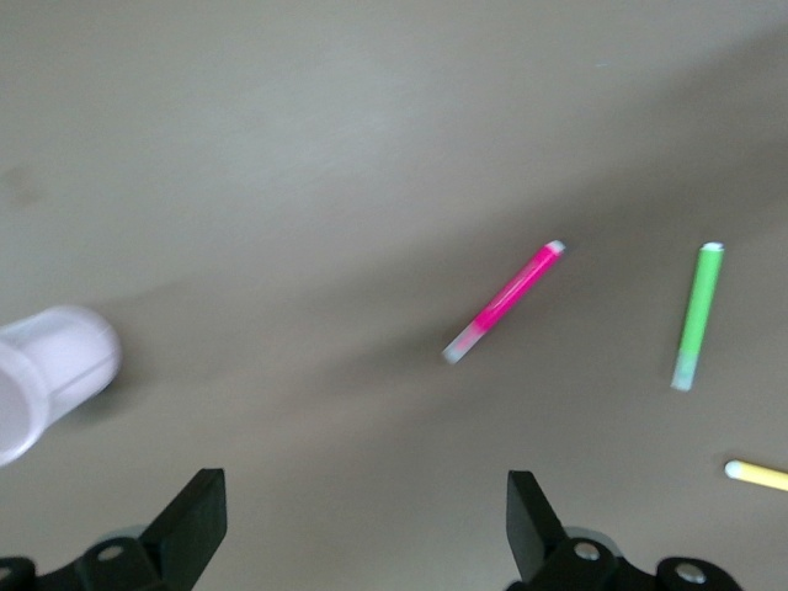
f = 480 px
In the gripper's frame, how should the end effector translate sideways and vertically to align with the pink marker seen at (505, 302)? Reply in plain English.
Move 100 mm right and 40 mm up.
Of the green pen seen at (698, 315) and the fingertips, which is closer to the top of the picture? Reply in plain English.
The green pen seen at (698, 315) is nearer the top of the picture than the fingertips.
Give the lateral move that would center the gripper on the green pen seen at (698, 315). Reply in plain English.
Should be 267 mm right.
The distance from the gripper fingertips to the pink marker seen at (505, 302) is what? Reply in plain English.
About 265 mm straight-line.
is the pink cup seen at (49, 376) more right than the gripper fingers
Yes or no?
No.
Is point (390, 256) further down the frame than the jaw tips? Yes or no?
No.
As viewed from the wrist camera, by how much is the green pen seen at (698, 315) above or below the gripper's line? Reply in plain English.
Around 28 mm up, I think.
